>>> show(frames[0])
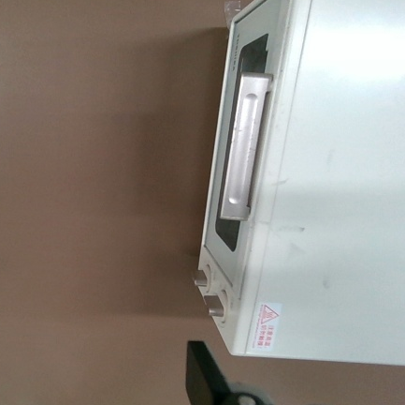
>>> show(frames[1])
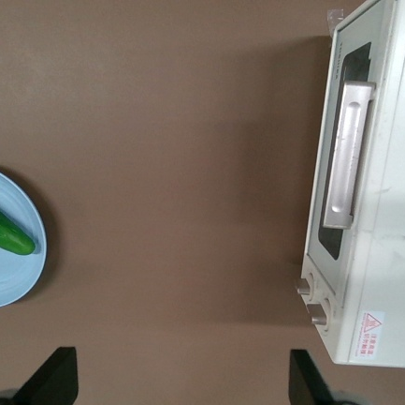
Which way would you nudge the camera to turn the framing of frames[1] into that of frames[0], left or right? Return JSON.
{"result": "right"}

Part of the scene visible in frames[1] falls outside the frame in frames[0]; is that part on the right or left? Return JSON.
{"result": "left"}

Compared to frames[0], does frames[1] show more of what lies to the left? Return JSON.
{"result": "yes"}

